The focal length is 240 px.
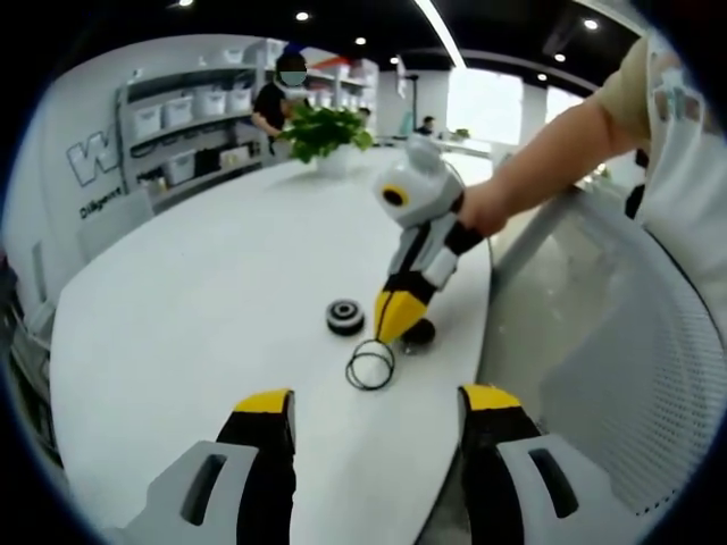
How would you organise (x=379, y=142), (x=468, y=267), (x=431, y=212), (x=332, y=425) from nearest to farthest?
(x=332, y=425)
(x=431, y=212)
(x=468, y=267)
(x=379, y=142)

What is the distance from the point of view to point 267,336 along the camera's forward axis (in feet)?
0.832

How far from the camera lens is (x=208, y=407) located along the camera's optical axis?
0.566 ft

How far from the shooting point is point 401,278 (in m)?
0.233

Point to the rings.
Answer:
(370,363)

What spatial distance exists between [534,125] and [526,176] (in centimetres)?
519.1

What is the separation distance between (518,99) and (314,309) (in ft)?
17.762

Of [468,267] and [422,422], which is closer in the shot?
[422,422]

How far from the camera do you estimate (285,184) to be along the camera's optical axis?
2.669ft

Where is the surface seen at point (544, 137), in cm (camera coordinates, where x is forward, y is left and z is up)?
(20.3, -21.3, 17.5)

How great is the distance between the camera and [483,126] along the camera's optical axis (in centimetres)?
371.3

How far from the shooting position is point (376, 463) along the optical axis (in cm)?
15.0

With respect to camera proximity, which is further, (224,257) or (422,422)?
(224,257)

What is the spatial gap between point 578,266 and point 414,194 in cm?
21.8

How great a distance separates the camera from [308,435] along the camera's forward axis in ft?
0.548

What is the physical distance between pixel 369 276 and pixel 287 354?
0.539ft

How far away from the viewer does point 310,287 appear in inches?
12.79

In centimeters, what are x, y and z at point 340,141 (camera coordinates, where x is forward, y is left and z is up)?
(76.4, 11.6, 49.8)
